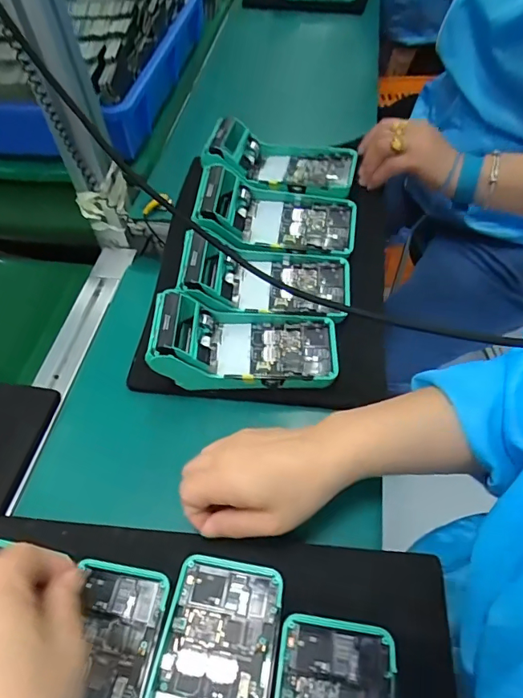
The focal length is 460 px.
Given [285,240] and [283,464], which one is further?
[285,240]

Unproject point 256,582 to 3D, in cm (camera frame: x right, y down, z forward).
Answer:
(-0.4, 16.4, 32.3)

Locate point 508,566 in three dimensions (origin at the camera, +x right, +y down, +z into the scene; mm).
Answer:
(133, 117, 246)

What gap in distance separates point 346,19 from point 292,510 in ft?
2.35

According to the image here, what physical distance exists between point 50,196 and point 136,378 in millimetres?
298

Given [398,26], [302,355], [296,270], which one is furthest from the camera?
[398,26]

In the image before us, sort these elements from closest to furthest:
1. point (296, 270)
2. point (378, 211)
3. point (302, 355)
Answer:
1. point (302, 355)
2. point (296, 270)
3. point (378, 211)

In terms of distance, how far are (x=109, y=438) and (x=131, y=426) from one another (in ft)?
0.08

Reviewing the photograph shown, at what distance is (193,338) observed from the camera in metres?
0.42

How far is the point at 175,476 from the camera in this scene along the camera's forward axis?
0.45 metres

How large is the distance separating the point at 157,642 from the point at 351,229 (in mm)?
413

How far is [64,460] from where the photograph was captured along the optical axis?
43.4 centimetres

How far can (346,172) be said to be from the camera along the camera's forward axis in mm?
515

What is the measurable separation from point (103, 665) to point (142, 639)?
2.8 cm

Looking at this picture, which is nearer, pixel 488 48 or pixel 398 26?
pixel 488 48

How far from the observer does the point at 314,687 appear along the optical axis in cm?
28.7

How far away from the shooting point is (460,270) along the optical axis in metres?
0.70

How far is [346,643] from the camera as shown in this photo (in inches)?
11.78

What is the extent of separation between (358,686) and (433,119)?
0.65 m

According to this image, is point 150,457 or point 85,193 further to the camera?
point 85,193

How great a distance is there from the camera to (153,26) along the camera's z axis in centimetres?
56.1

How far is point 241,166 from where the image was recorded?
20.11 inches

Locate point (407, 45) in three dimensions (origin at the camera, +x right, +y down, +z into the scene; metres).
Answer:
(0.291, -0.608, 0.923)
